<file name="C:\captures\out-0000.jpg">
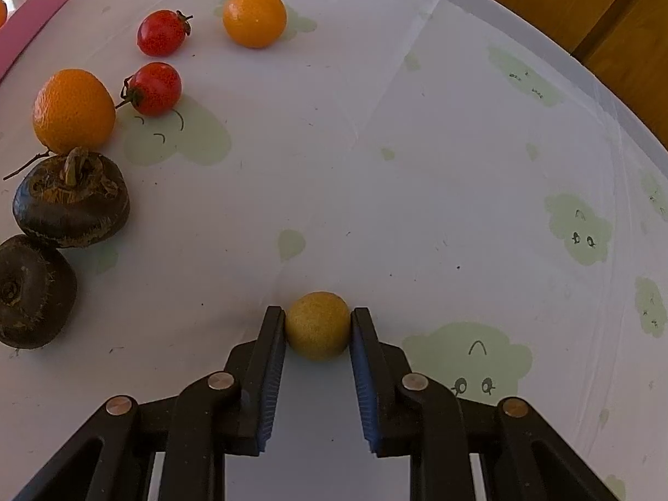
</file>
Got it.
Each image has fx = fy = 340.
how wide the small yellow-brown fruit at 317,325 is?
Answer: Approximately 0.022 m.
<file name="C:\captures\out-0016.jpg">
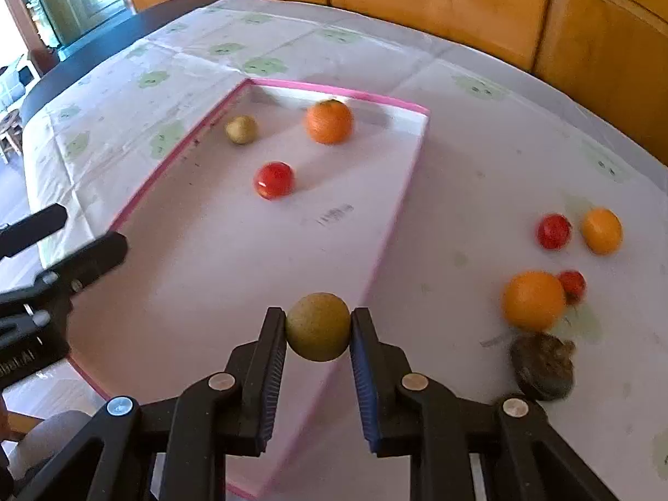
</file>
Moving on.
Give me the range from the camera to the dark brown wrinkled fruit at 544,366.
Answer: Approximately 0.145 m.
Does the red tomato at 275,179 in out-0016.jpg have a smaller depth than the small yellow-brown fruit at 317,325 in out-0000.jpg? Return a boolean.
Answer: False
